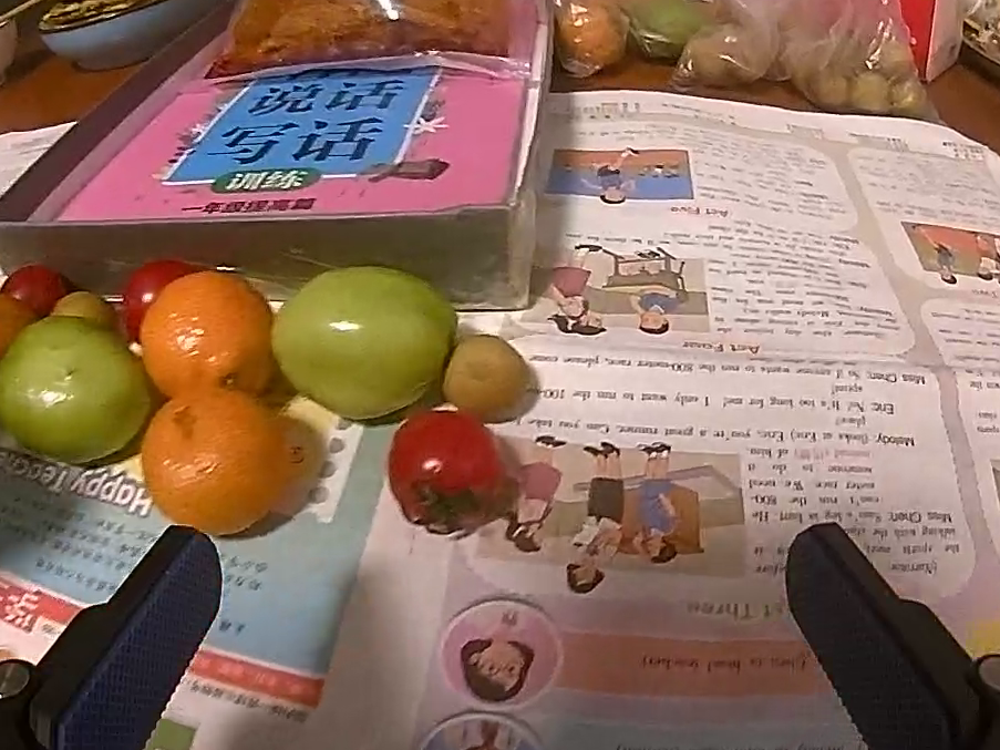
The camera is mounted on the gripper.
- If I pad the canvas so the fruit tray at pixel [277, 180] ends up centred, which side needs the extra padding, right or left?
= left
- Does the left half of the photo contain more or less of the fruit tray at pixel [277, 180] than the right half?
= more
- Sweeping a ruler's edge top-to-bottom across the picture, which object does it meet first, the red tomato at pixel [449, 475] or the newspaper at pixel [559, 740]?
= the red tomato
